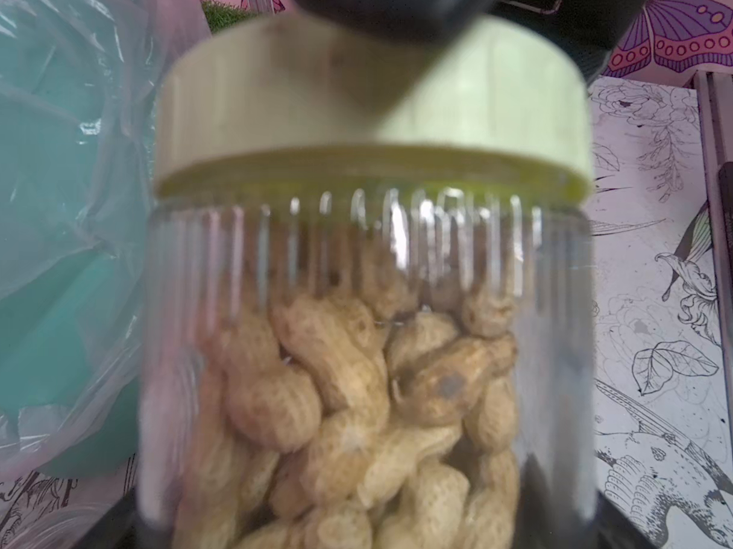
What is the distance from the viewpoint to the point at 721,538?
0.257 m

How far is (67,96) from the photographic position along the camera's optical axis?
0.465 ft

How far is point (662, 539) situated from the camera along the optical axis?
0.844 ft

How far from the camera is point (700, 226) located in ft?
1.310

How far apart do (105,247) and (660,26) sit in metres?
0.711

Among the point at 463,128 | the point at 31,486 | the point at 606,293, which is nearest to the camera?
the point at 463,128

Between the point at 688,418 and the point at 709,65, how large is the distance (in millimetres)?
516

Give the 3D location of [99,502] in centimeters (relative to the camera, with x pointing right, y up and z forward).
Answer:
(-18.1, -14.4, 28.5)

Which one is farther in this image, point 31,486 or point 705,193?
point 705,193

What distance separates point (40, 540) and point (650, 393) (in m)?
0.431

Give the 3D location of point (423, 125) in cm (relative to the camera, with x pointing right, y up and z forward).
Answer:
(0.7, 1.7, 4.8)

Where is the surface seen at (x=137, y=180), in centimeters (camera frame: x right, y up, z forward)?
(-9.6, 3.7, 16.9)

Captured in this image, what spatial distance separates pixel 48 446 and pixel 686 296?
46.3 centimetres

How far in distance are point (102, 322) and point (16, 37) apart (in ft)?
0.377

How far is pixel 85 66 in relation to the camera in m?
0.142

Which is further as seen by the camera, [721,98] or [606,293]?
[721,98]

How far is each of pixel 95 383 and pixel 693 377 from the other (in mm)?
398

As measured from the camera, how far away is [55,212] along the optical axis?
148mm

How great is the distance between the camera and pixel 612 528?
7.4cm

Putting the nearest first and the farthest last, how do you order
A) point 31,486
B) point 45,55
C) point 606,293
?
point 45,55, point 31,486, point 606,293

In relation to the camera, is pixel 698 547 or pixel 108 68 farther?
pixel 698 547

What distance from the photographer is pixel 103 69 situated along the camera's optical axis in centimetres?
14.6

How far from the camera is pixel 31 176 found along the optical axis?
0.452 feet
